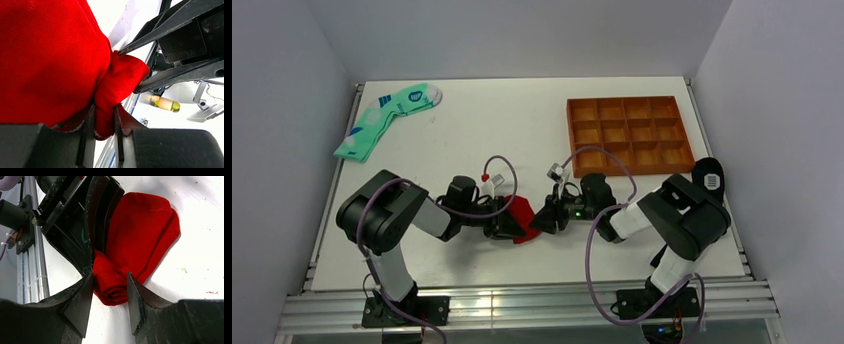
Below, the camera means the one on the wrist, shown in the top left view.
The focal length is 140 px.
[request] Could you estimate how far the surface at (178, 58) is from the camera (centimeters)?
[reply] 17.2 centimeters.
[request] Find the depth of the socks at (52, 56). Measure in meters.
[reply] The depth is 0.082 meters.
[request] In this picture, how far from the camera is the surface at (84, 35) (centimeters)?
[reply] The depth is 10.3 centimeters.
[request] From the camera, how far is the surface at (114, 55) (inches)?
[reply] The camera is 5.6 inches from the surface at (114, 55).
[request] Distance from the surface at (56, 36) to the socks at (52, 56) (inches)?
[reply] 0.5 inches or so.
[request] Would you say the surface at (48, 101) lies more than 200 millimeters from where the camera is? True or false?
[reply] False.
